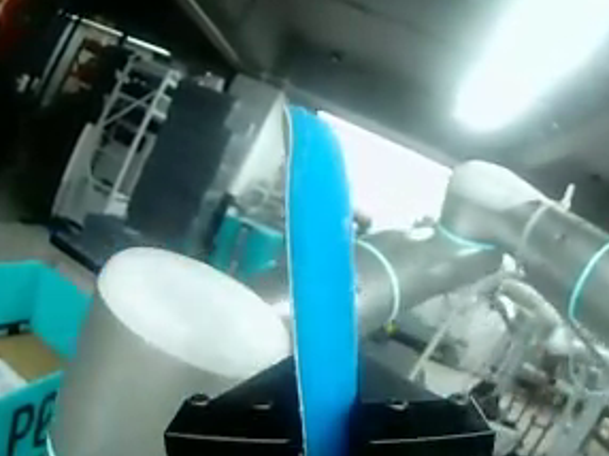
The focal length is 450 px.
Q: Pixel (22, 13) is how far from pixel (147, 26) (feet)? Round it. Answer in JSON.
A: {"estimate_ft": 8}
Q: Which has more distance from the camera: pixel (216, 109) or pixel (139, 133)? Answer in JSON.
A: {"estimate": "pixel (139, 133)"}
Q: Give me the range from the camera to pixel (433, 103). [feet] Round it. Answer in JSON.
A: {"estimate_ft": 18}
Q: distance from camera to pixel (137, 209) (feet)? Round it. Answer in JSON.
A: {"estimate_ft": 6}
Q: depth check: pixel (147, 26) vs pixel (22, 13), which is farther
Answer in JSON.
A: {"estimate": "pixel (147, 26)"}
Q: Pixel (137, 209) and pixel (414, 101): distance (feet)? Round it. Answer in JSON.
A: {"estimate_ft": 15}
